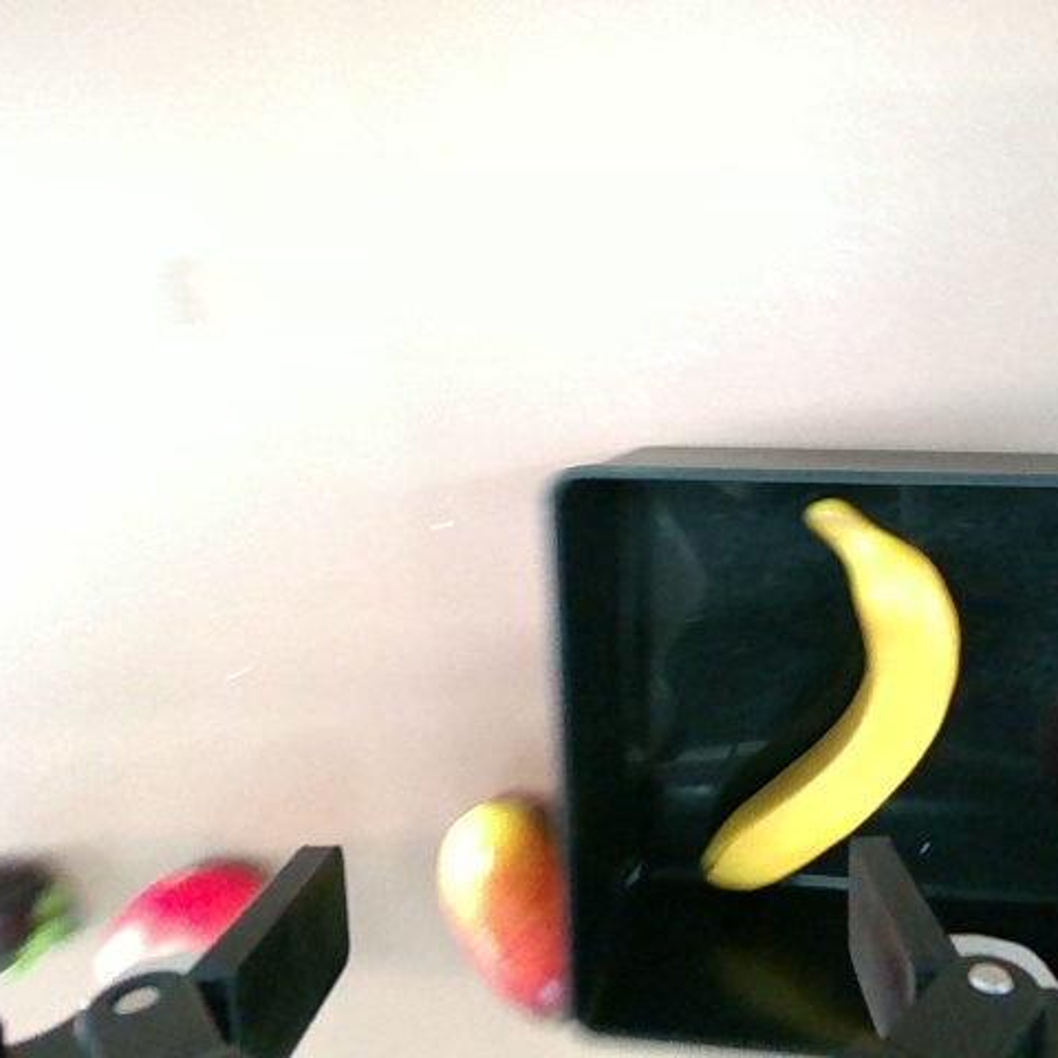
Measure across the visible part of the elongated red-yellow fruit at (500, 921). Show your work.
True span ≈ 9.7 cm
Endpoints: (500, 796), (500, 997)
Span in pixels = 997 - 796 = 201 px
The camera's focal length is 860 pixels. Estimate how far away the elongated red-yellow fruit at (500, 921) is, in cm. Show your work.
Depth = focal length × true span / span in pixels = 860 × 9.7 / 201 = 41.5 cm
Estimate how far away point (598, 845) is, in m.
0.372
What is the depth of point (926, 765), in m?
0.407
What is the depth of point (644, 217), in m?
0.359
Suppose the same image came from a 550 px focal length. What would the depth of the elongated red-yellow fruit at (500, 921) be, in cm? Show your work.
Depth = focal length × true span / span in pixels = 550 × 9.7 / 201 = 26.5 cm
